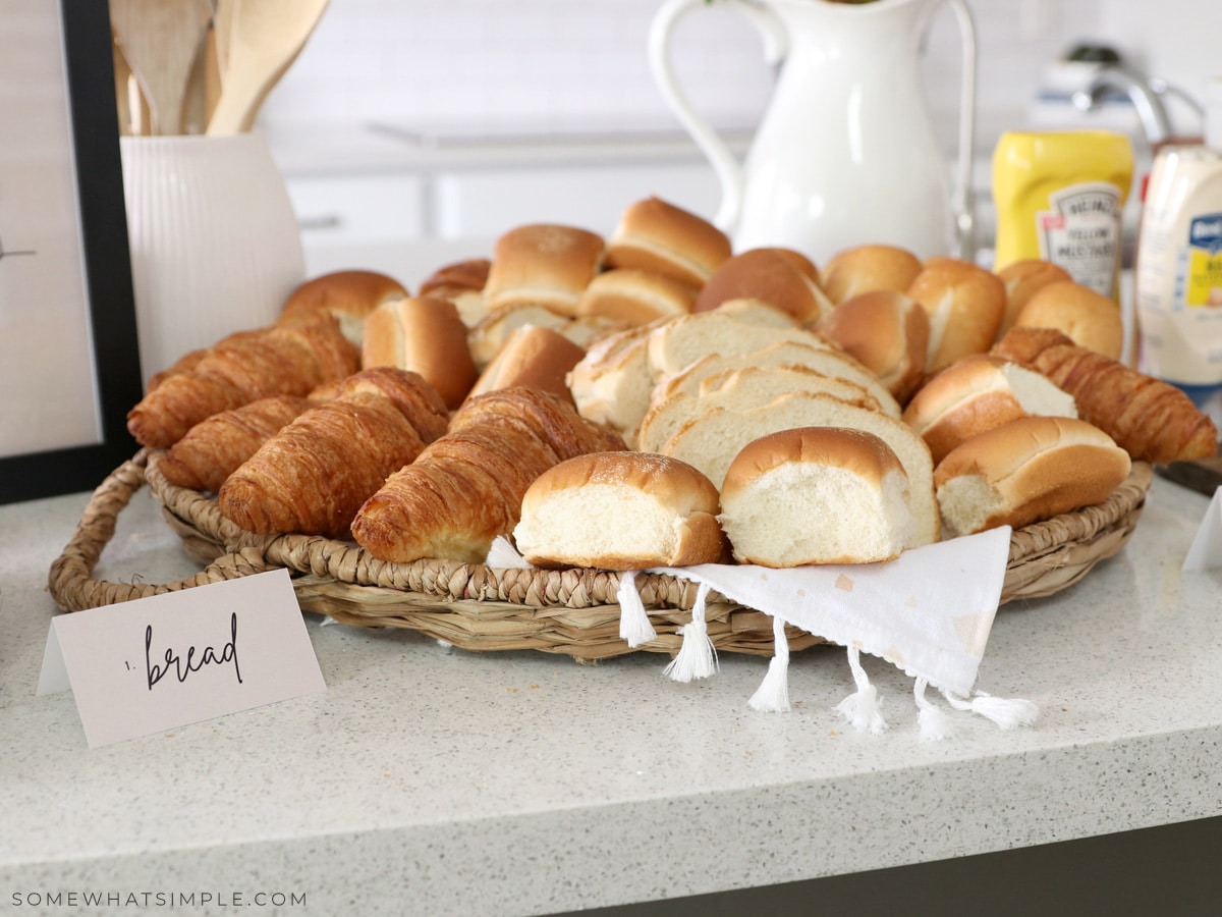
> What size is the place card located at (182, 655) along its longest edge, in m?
0.109 m
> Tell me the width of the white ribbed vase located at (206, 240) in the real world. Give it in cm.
12.0 cm
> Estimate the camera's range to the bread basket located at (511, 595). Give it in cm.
74.3 cm
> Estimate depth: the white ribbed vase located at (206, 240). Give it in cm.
104.6 cm
